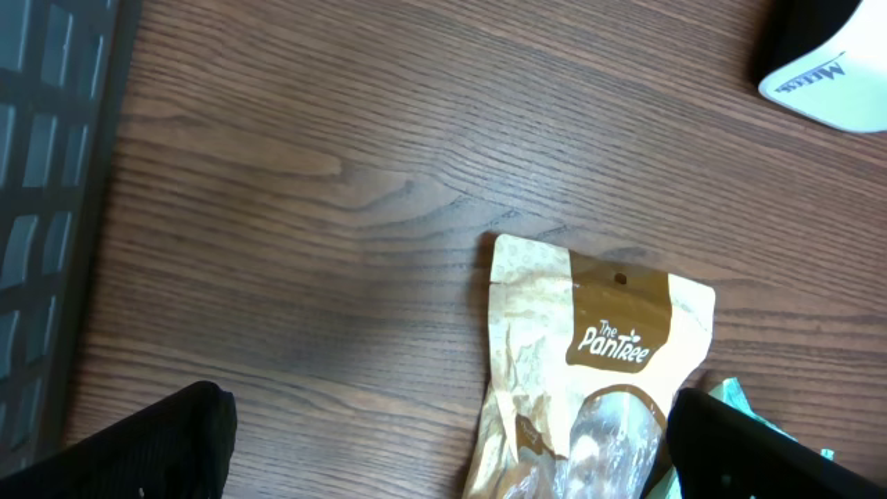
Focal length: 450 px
Question: To tap the tan Pantree pouch at pixel (602, 325) on the edge nearest to the gripper, which edge should the gripper aim for, left or right as seen by the camera?
Answer: left

Question: Would cropping away the right half of the photo leave the tan Pantree pouch at pixel (602, 325) in it?
Answer: no

